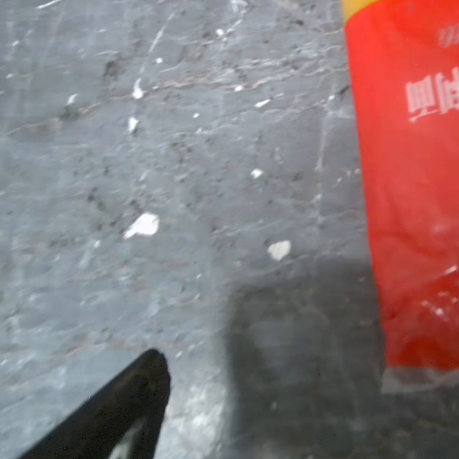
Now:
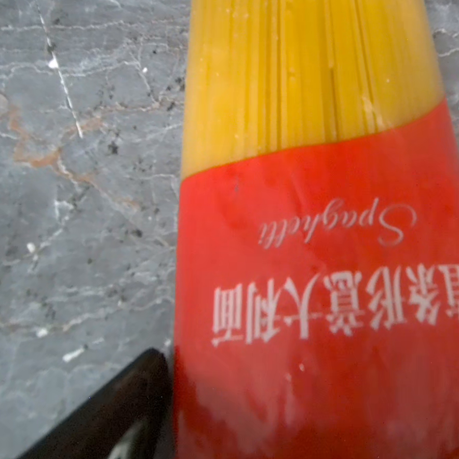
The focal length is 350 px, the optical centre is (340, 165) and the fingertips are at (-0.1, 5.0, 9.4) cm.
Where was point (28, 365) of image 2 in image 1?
[232, 108]
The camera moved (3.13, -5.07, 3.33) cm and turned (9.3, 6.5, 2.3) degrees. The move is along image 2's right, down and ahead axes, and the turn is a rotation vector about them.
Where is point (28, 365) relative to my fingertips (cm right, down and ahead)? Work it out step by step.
Match in image 1: (232, 108)
Lens distortion: small, but non-square pixels can throw off triangulation
Depth ≈ 10.0 cm
Right of the camera ≈ -8.9 cm
Down from the camera ≈ 5.4 cm
From the fingertips = (right, down, depth) - fingertips = (-8.9, 5.4, 10.0) - (-0.1, 5.0, 9.4) = (-8.8, 0.4, 0.6) cm
Between the fingers? no
